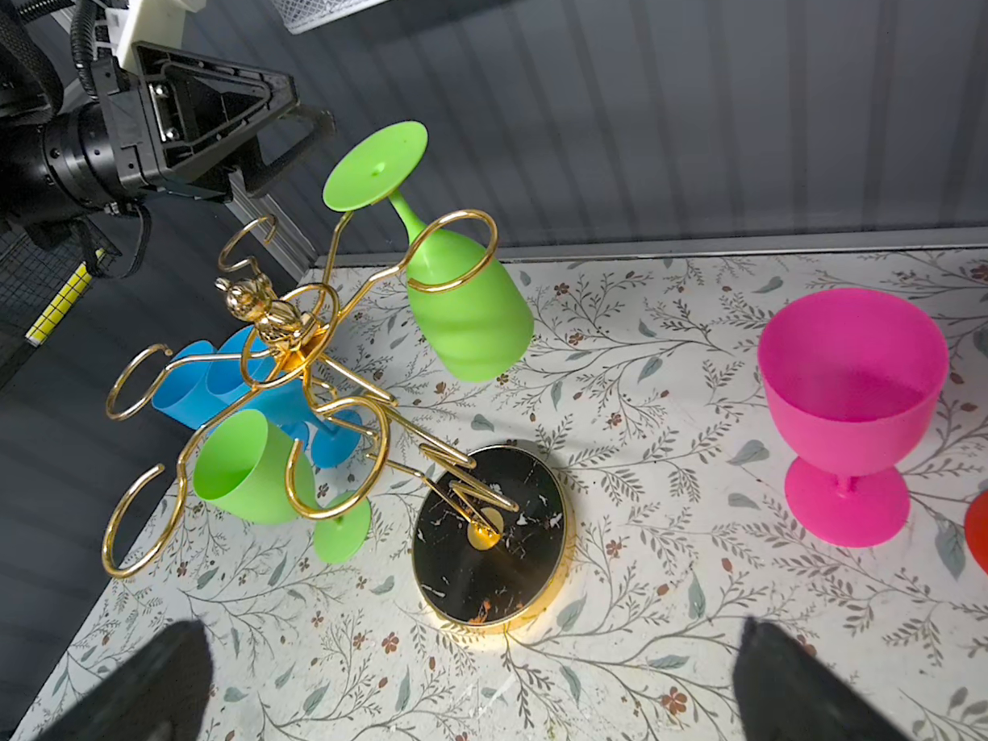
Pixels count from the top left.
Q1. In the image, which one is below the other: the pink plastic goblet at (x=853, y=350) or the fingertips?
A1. The fingertips appear below the pink plastic goblet at (x=853, y=350) in the image.

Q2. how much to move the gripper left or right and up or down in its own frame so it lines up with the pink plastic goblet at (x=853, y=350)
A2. The gripper should go 0.234 m right and 0.063 m down.

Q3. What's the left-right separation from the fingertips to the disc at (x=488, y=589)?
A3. Something like 0.016 m right.

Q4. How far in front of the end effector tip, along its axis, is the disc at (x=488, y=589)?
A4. 0.258 m forward.

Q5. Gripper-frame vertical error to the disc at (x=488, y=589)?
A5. For the arm to point straight at the disc at (x=488, y=589), its up/down shift in the tool frame is 0.290 m down.

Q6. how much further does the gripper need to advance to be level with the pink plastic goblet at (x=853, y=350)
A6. 0.227 m forward.

